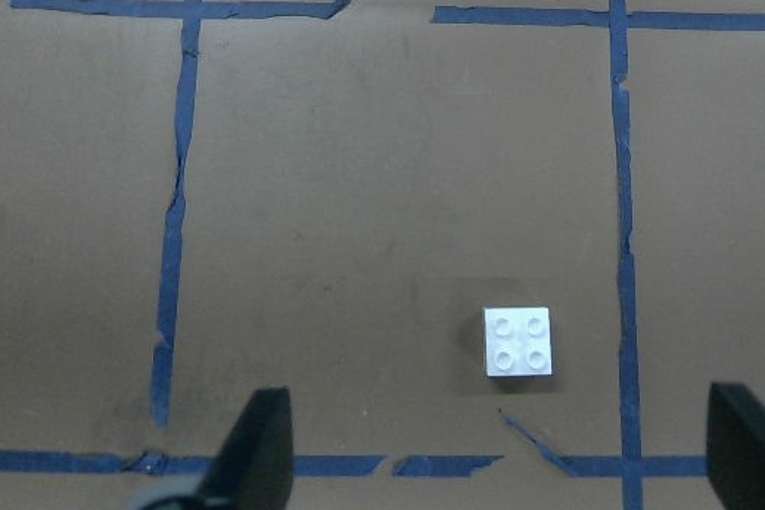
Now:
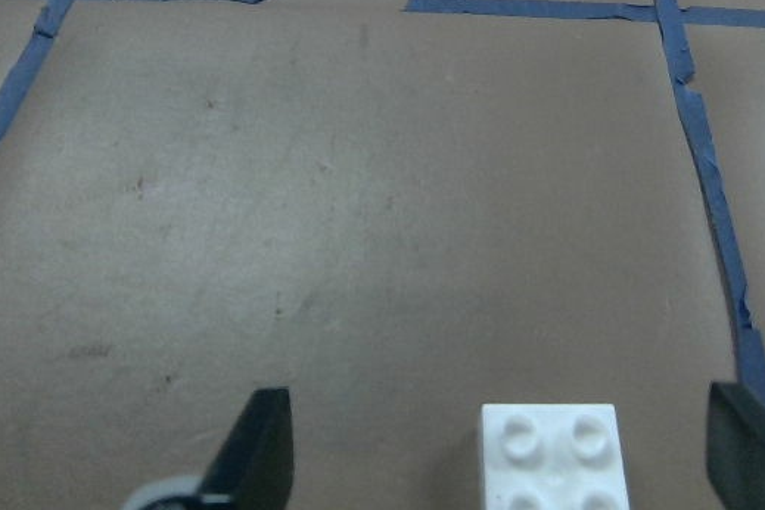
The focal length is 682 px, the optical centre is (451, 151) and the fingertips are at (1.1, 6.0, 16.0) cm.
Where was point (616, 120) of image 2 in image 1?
[571, 114]
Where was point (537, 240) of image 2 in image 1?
[516, 202]
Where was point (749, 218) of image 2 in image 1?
[642, 185]
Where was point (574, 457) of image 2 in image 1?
[527, 334]
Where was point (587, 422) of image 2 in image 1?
[534, 319]
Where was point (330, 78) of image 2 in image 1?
[387, 86]
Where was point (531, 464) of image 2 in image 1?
[507, 337]
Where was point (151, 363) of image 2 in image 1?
[315, 280]
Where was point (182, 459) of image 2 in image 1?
[340, 329]
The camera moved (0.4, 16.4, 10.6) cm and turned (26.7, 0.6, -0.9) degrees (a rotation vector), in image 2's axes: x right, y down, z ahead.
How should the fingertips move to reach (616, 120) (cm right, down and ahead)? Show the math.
In image 1: (571, 114)
Lens distortion: small
Corrected for the turn = (571, 114) rotated by (-26.7, -0.6, 0.9) degrees = (572, 451)
Shift in y = 451 - 120 = 331 px
Pixels from centre = 451 - 151 = 300 px
Depth = (focal length · move down - pixels from centre · move ahead) / shift = (682 · 16.4 - 300 · 10.6) / 331 = (11184.8 - 3180) / 331 = 8004.8 / 331 = 24.2 cm
Right of the camera = (x - centre x) · depth / focal length = (616 - 451) · 24.2 / 682 = 5.9 cm
Down from the camera = (y - centre y) · depth / focal length = (120 - 151) · 24.2 / 682 = -1.1 cm
From the fingertips = (right, down, depth) - fingertips = (5.9, -1.1, 24.2) - (1.1, 6.0, 16.0) = (4.8, -7.1, 8.2) cm
Would the fingertips close on that exact spot? no
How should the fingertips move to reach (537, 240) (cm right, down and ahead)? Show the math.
In image 1: (516, 202)
Lens distortion: small
Corrected for the turn = (516, 202) rotated by (-26.7, -0.6, 0.9) degrees = (515, 561)
Shift in y = 561 - 240 = 321 px
Pixels from centre = 561 - 151 = 410 px
Depth = (focal length · move down - pixels from centre · move ahead) / shift = (682 · 16.4 - 410 · 10.6) / 321 = (11184.8 - 4346) / 321 = 6838.8 / 321 = 21.3 cm
Right of the camera = (x - centre x) · depth / focal length = (537 - 451) · 21.3 / 682 = 2.7 cm
Down from the camera = (y - centre y) · depth / focal length = (240 - 151) · 21.3 / 682 = 2.8 cm
From the fingertips = (right, down, depth) - fingertips = (2.7, 2.8, 21.3) - (1.1, 6.0, 16.0) = (1.6, -3.2, 5.3) cm
Would the fingertips close on that exact spot? no
